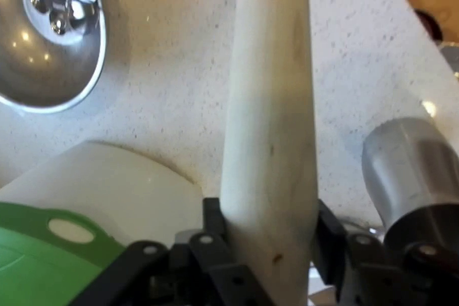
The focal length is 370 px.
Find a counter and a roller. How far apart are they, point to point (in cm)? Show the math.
Counter: pixel (170, 96), depth ~ 44.8 cm
Roller: pixel (271, 116), depth ~ 15.2 cm
Difference in the image plane ~ 9.8 cm
Depth difference = 44.8 - 15.2 = 29.6 cm
Distance = sqrt(difference in the image plane**2 + depth difference**2) = sqrt(9.8**2 + 29.6**2) = 31.2 cm
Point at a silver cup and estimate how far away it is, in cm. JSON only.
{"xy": [415, 169], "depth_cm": 33.6}
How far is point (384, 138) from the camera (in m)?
0.39
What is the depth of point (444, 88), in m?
0.37
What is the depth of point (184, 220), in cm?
43.9
